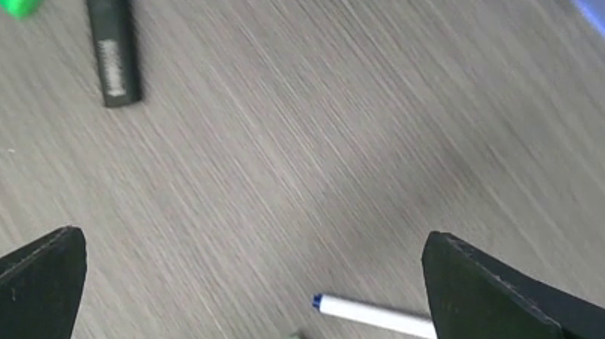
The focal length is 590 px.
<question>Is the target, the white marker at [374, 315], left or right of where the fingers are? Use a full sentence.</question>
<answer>Relative to my fingers, the white marker at [374, 315] is on my right.</answer>
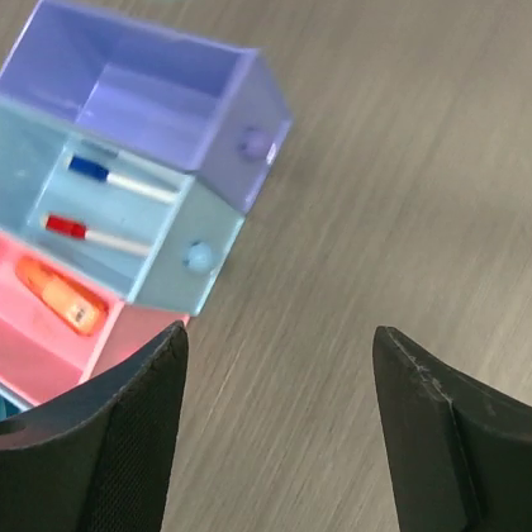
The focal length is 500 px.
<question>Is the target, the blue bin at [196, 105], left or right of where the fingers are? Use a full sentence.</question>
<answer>Relative to my fingers, the blue bin at [196, 105] is on my left.</answer>
